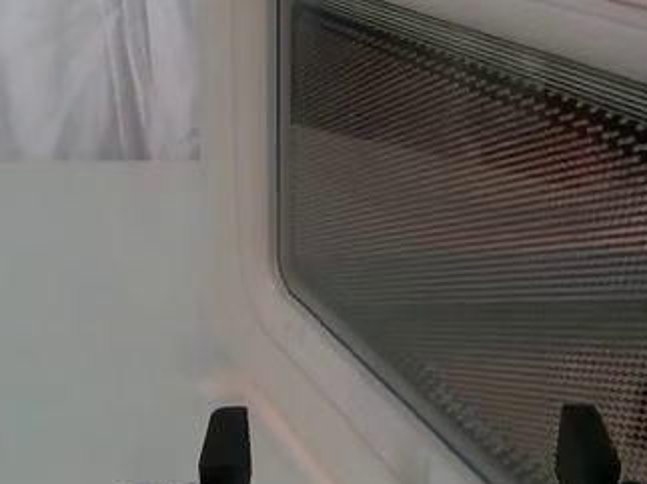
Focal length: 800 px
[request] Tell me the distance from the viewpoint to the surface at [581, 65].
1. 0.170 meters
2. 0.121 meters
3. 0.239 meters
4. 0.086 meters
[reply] 1. 0.170 meters
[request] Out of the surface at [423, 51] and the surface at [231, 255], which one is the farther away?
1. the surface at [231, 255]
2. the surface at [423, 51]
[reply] 1. the surface at [231, 255]
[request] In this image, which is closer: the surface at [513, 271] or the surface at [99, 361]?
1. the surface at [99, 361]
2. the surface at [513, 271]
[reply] 2. the surface at [513, 271]
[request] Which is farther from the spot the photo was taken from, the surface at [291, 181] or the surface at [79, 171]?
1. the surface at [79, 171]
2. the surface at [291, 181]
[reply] 1. the surface at [79, 171]
